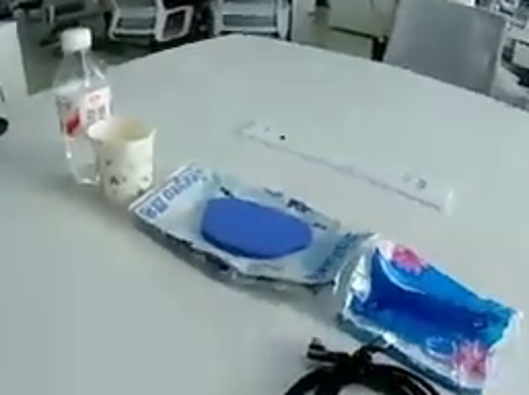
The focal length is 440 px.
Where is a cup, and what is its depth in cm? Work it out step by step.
Pixel: (120, 171)
Endpoints: (95, 161), (153, 161)
Span in pixels = 153 - 95 = 58 px
Real span ~ 5.8 cm
Depth = focal length * real span / span in pixels = 440 * 5.8 / 58 = 44.0 cm
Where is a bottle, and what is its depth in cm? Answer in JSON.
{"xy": [83, 95], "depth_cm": 41.6}
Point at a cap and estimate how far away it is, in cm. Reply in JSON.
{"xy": [79, 38], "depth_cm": 38.8}
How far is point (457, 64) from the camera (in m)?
1.31
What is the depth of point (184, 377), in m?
0.29
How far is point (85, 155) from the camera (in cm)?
46.2
